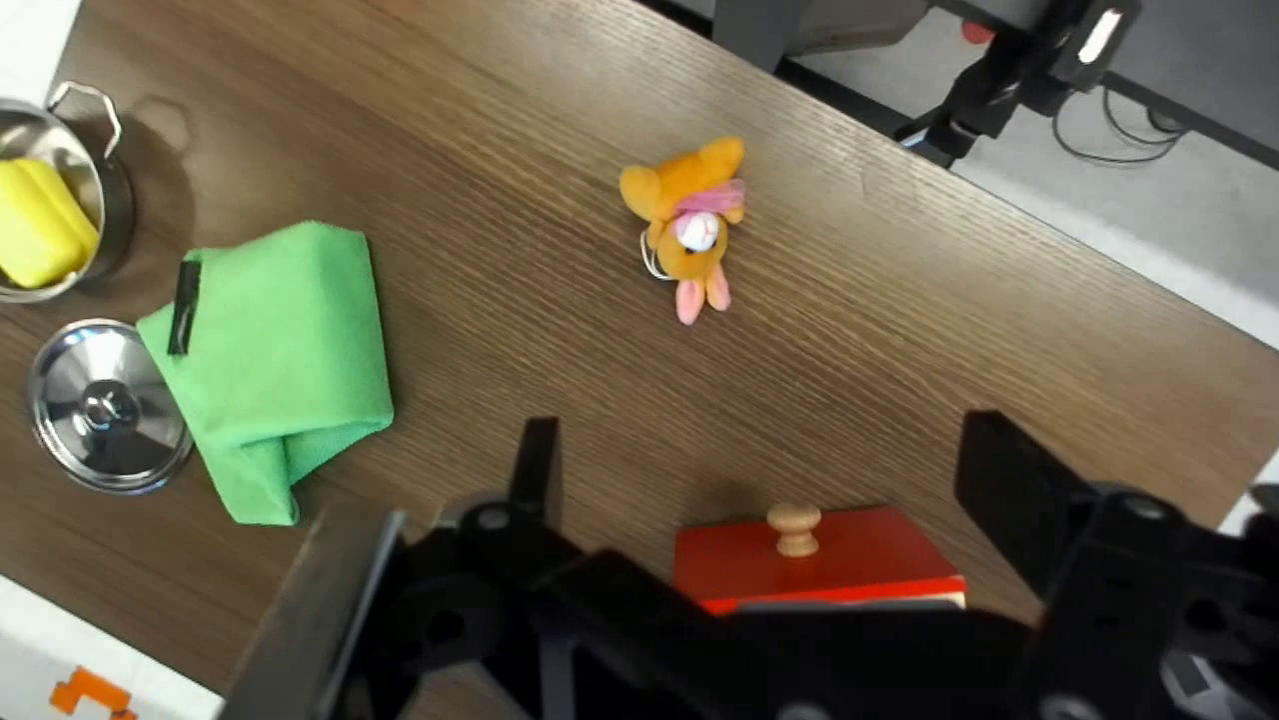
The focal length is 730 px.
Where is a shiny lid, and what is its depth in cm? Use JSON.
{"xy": [113, 433], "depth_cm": 41.2}
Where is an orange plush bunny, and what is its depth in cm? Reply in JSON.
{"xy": [685, 196], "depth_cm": 33.9}
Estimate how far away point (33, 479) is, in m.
0.43
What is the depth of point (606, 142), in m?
0.36
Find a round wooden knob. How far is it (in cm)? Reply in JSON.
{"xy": [792, 518], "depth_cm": 34.4}
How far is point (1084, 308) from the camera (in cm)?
35.3
